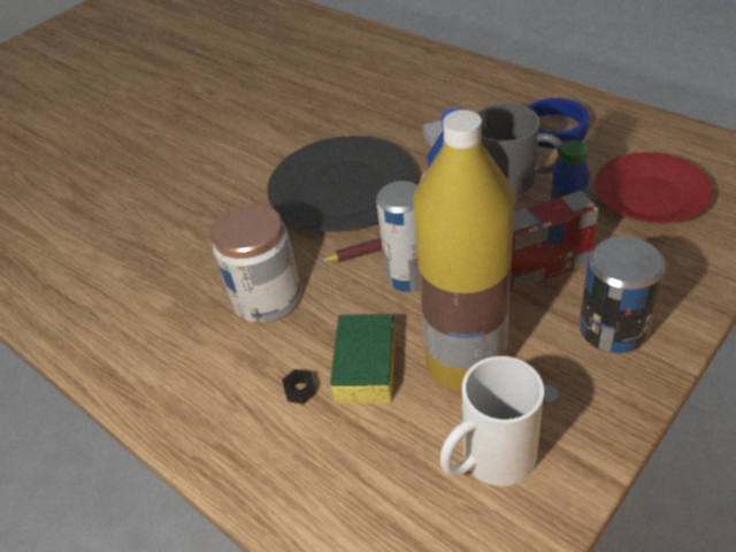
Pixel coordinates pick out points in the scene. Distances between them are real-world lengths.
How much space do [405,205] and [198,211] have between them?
0.368 m

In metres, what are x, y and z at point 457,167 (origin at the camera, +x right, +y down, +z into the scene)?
(0.073, -0.089, 0.610)

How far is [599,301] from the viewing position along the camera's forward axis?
76.1 cm

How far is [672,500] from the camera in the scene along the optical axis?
1.565 m

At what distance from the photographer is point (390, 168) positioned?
1055 mm

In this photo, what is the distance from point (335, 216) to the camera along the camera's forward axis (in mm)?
1001

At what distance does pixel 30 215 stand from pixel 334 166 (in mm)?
443

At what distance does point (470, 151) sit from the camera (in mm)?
604

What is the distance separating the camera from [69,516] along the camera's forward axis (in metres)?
1.683

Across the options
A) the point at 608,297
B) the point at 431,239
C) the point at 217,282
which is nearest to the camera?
the point at 431,239

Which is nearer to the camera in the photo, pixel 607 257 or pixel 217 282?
pixel 607 257

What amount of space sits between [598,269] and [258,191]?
0.513 meters

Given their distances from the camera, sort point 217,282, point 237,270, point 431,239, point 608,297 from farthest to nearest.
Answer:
1. point 217,282
2. point 237,270
3. point 608,297
4. point 431,239

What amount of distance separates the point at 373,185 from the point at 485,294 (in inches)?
15.52

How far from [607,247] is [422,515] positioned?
325 millimetres

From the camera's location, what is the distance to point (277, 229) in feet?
2.691

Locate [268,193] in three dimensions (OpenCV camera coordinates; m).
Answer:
(-0.137, -0.113, 1.033)

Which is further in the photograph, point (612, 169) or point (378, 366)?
point (612, 169)

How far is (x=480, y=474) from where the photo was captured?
2.340 ft

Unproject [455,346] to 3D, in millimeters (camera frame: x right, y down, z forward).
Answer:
(87, 70, 740)

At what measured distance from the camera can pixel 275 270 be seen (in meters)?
0.835

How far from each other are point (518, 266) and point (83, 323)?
0.529m

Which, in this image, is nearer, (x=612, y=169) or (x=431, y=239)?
(x=431, y=239)
